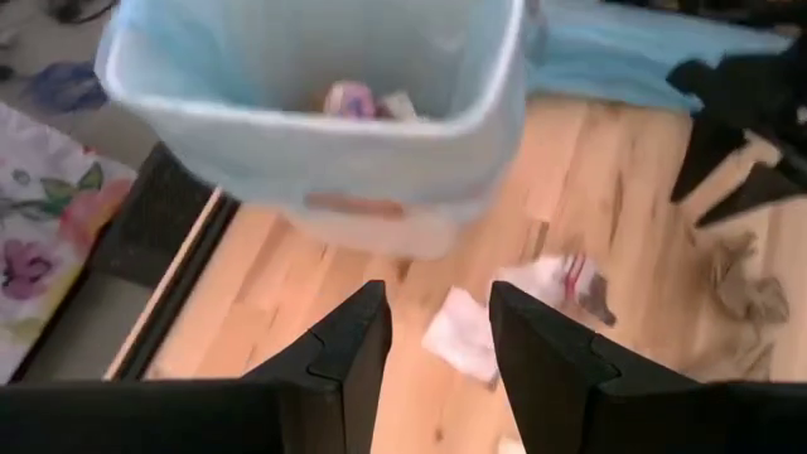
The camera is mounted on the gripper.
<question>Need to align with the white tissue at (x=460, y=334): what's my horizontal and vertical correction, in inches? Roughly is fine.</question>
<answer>right 2 inches and down 8 inches</answer>
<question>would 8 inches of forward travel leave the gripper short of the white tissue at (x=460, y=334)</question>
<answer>yes</answer>
